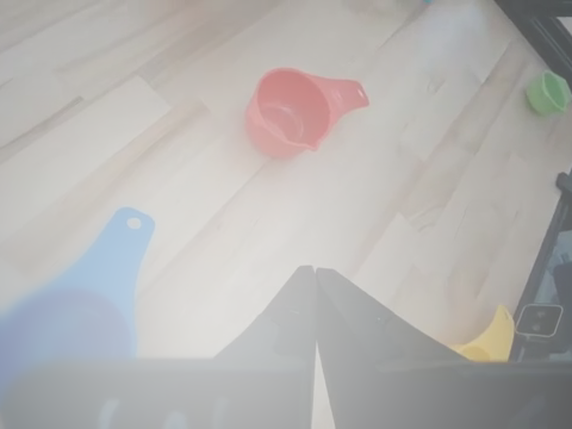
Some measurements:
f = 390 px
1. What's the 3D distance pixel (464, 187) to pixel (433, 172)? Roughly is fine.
52 millimeters.
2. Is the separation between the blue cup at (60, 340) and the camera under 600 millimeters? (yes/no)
Yes.
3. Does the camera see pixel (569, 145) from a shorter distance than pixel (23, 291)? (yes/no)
No.
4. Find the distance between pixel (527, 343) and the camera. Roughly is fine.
426 millimeters.
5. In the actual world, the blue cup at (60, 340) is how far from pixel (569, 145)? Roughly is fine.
719 millimeters.
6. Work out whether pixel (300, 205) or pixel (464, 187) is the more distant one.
Pixel (464, 187).
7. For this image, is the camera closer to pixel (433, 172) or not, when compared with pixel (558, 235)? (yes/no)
Yes.
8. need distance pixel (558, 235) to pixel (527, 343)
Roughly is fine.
199 millimeters.
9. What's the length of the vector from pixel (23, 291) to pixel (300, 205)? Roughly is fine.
234 millimeters.
